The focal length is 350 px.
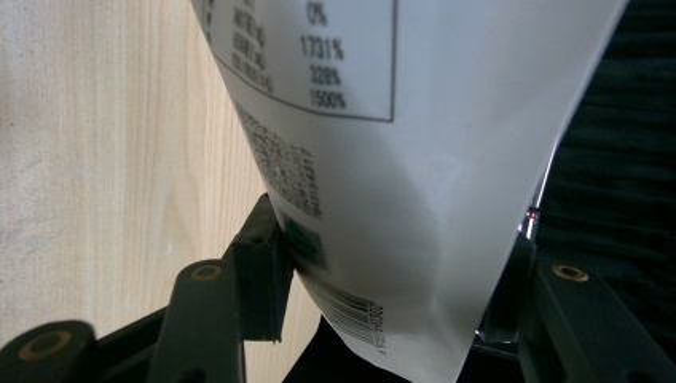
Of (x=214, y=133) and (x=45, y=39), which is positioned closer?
(x=45, y=39)

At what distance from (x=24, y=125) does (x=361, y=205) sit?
0.14 m

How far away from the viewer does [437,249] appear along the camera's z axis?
0.06m

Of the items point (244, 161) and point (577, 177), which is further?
point (577, 177)

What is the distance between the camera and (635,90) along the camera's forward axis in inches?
49.14

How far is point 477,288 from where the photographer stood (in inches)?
2.73

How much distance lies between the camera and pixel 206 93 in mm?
220

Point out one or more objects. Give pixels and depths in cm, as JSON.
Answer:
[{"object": "white carton", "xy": [415, 120], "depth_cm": 4.8}]

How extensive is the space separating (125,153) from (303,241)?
0.14 m

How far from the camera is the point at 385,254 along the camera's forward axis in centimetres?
6.8

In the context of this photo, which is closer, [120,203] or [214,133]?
[120,203]

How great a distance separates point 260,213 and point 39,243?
0.12 meters

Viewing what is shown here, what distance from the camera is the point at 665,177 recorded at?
128.2 cm

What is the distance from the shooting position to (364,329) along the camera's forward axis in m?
0.09

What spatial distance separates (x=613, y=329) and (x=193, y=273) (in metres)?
0.07

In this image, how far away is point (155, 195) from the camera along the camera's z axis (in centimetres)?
19.7

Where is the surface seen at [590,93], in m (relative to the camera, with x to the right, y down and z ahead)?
(0.941, -0.363, 1.278)

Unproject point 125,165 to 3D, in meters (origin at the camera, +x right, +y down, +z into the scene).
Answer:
(-0.108, -0.013, 0.175)
